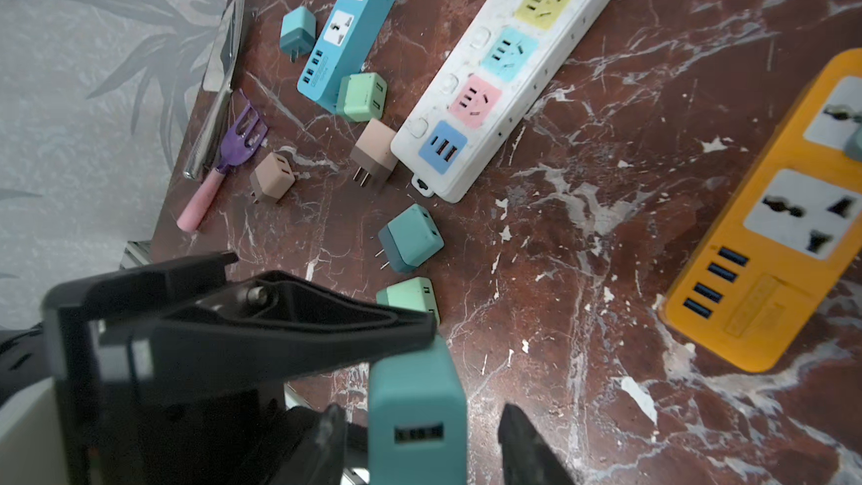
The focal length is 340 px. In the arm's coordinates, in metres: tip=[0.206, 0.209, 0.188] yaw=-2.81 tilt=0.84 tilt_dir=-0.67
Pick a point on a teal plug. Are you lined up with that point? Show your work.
Teal plug: at (418, 423)
Going straight down, the gripper lands at: (413, 419)
Offset right in the picture ≈ 0.007 m
Offset up in the picture ≈ 0.003 m
Picture right, in the arm's axes = (cos(yaw), sin(yaw)) = (cos(-2.81), sin(-2.81)) = (-0.946, -0.326)
Picture up, in the arm's axes = (-sin(yaw), cos(yaw)) = (0.326, -0.946)
Move = offset right · picture right + offset up · picture up = 0.007 · (-0.946, -0.326) + 0.003 · (0.326, -0.946) = (-0.006, -0.005) m
Goal = tip + move = (0.206, 0.209) + (-0.006, -0.005) = (0.200, 0.204) m
Distance to move = √((-0.006)² + (-0.005)²) = 0.008 m
Lined up (within 0.02 m)? 0.008 < 0.02, so yes
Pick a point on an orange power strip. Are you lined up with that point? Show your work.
Orange power strip: at (776, 257)
Going straight down, the gripper lands at: (413, 419)
Offset right in the picture ≈ 0.126 m
Offset up in the picture ≈ 0.052 m
Picture right, in the arm's axes = (cos(yaw), sin(yaw)) = (cos(-2.81), sin(-2.81)) = (-0.946, -0.326)
Picture up, in the arm's axes = (-sin(yaw), cos(yaw)) = (0.326, -0.946)
Move = offset right · picture right + offset up · picture up = 0.126 · (-0.946, -0.326) + 0.052 · (0.326, -0.946) = (-0.102, -0.090) m
Goal = tip + move = (0.206, 0.209) + (-0.102, -0.090) = (0.104, 0.119) m
Distance to move = √((-0.102)² + (-0.090)²) = 0.136 m
Lined up (within 0.02 m)? 0.136 ≥ 0.02, so no
